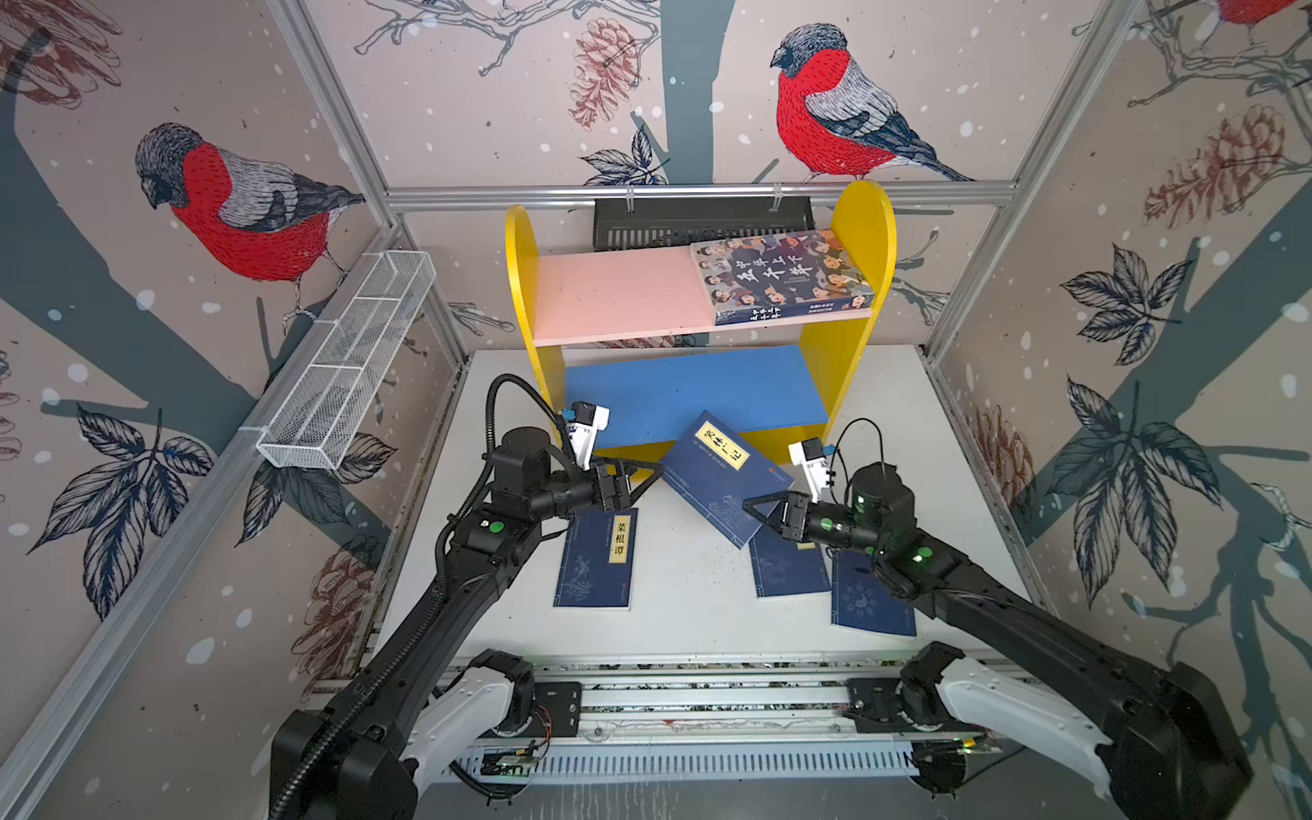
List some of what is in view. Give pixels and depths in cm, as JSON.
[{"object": "colourful portrait cover book", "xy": [791, 275], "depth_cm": 73.4}, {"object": "black mesh tray", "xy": [651, 223], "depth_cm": 96.2}, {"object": "aluminium rail base", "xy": [695, 717], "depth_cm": 74.4}, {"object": "white wire mesh basket", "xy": [318, 419], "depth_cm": 71.5}, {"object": "aluminium horizontal frame bar", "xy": [715, 197], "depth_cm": 95.8}]
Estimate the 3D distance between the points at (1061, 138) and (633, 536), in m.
1.017
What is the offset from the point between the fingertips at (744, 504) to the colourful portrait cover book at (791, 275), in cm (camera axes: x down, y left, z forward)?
-34.2, -6.8, -1.0
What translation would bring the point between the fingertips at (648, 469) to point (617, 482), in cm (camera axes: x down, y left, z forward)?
0.4, 3.6, -9.3
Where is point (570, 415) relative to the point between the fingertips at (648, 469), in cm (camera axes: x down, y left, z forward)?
-8.2, 10.4, -5.8
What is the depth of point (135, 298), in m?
0.534
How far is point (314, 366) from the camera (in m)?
0.726
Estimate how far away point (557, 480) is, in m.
0.646
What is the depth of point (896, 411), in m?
1.112
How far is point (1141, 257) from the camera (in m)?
0.693
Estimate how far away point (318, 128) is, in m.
0.800
